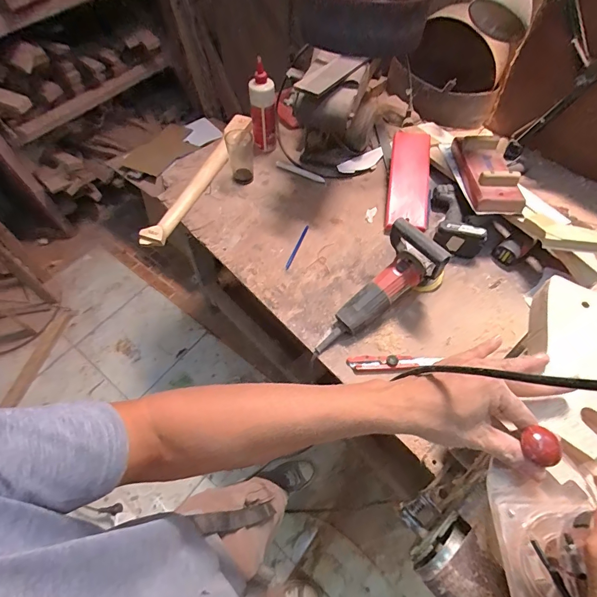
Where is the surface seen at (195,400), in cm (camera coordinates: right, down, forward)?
(-9.4, 9.3, 33.5)

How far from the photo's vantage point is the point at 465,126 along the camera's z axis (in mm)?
1080

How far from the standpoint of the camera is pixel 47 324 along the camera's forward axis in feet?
5.157

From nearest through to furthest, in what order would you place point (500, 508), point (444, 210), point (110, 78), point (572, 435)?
point (500, 508)
point (572, 435)
point (444, 210)
point (110, 78)

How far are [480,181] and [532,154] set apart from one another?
0.984ft

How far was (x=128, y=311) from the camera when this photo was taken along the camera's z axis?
162.7 centimetres

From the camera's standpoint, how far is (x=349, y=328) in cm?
72.3

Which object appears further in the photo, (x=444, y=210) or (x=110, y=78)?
(x=110, y=78)

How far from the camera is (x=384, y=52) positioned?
847 millimetres

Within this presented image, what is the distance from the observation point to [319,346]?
73.6cm

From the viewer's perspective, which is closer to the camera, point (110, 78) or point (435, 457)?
point (435, 457)

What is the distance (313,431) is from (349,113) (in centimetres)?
67.4

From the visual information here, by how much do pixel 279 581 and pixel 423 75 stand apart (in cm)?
162.6

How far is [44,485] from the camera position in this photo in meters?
0.233

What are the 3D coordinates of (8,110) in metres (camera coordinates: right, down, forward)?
(-1.053, -0.684, 1.335)

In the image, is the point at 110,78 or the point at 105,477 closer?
the point at 105,477

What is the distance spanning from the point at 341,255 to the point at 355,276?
6.7 centimetres

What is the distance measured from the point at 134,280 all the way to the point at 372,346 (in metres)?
1.335

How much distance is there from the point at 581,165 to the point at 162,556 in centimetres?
117.9

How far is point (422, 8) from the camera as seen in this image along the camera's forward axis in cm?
79.5

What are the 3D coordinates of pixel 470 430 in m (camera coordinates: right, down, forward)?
(0.151, 0.116, 0.324)

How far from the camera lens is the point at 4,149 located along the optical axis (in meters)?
1.442

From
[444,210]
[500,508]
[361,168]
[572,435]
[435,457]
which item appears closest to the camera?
[500,508]
